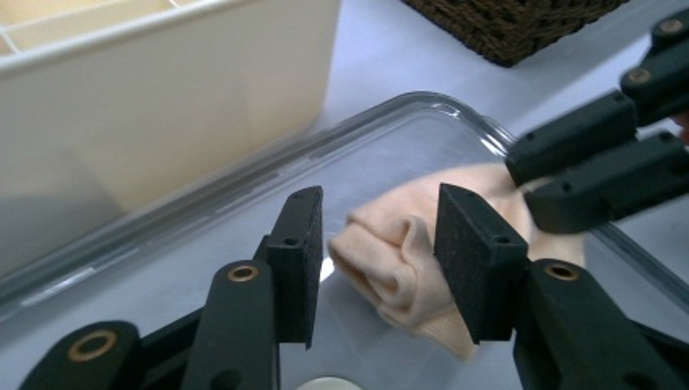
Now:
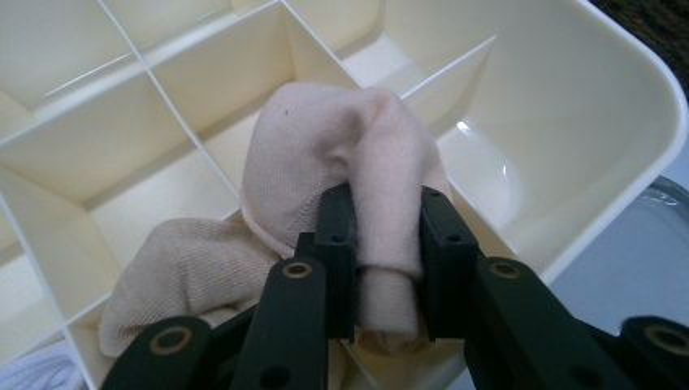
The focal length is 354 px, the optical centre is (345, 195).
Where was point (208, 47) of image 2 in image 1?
out of view
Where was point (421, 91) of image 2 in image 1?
out of view
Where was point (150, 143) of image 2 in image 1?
out of view
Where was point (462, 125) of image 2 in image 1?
hidden
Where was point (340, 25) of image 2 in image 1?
out of view
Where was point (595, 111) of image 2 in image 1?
out of view
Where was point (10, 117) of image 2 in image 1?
out of view
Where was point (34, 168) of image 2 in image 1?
out of view
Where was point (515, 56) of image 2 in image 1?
out of view
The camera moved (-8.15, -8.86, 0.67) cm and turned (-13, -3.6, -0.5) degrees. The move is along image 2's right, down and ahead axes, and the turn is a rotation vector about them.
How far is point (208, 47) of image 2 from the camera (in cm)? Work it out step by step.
Same point in image 1: out of view, so can't triangulate
Estimated depth ≈ 13.2 cm
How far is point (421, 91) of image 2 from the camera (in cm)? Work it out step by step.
Same point in image 1: out of view, so can't triangulate
Estimated depth ≈ 12.9 cm
